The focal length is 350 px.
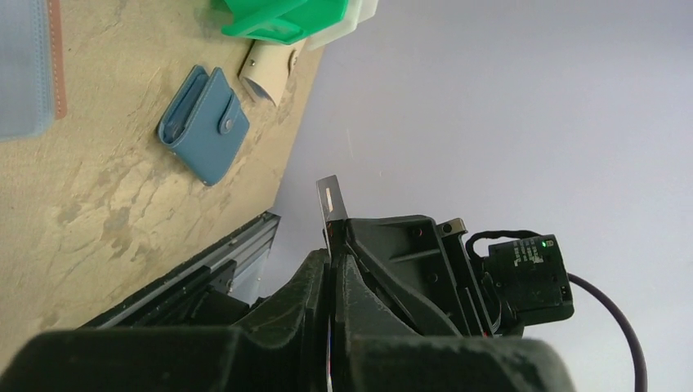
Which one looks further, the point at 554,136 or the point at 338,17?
the point at 554,136

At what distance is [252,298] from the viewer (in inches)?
29.47

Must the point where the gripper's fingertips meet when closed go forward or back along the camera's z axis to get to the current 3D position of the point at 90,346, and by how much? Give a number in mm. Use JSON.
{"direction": "back", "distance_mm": 117}

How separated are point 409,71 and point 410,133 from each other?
110 mm

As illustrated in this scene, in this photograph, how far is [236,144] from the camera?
0.360 m

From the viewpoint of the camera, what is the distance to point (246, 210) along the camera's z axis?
21.05 inches

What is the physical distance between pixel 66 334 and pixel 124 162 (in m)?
0.255

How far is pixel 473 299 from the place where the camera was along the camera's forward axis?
0.227m

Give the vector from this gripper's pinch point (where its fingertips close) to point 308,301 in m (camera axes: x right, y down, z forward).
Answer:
(-0.003, 0.002, -0.060)

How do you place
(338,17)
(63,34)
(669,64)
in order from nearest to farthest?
(63,34), (338,17), (669,64)

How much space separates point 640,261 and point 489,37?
0.481 m

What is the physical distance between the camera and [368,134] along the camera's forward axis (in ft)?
2.166

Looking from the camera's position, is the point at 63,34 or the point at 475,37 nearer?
the point at 63,34

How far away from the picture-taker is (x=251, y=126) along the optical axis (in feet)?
1.423

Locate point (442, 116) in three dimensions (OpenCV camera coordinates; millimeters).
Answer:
(164, -150, 634)

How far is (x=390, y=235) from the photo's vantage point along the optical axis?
0.206m

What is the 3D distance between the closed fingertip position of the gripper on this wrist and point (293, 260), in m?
0.608

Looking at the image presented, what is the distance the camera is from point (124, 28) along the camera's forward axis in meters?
0.203

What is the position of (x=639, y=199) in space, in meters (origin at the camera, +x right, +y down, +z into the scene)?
(0.502, 0.001, 0.606)

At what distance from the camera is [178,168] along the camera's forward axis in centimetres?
31.3

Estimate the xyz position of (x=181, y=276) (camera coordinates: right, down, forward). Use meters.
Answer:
(-0.194, 0.088, 0.396)

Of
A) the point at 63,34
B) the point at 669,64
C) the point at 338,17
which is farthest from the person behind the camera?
the point at 669,64

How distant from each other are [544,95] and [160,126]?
1.970 feet

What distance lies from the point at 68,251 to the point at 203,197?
0.530ft

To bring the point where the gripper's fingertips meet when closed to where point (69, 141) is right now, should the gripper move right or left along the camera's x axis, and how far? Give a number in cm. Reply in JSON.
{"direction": "left", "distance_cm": 15.3}

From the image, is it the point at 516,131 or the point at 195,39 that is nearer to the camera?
the point at 195,39

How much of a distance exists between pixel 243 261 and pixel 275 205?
15.4cm
